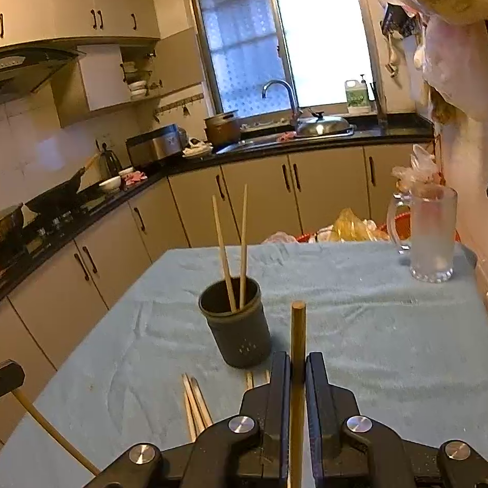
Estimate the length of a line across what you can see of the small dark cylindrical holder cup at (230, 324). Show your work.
Physical size ≈ 7.1 cm
Edge pixels: (210, 329), (264, 317)
Size in pixels = √((264 − 210)² + (329 − 317)²) = 55 px
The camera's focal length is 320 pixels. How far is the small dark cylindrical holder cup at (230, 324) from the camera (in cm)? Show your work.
Distance = focal length × physical size ÷ size in pixels = 320 × 7.1 ÷ 55 = 41.3 cm
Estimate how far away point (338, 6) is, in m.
1.453
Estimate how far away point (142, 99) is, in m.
1.767
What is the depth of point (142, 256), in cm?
148.7
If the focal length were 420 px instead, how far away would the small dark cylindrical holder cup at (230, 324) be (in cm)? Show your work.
Distance = focal length × physical size ÷ size in pixels = 420 × 7.1 ÷ 55 = 54.2 cm
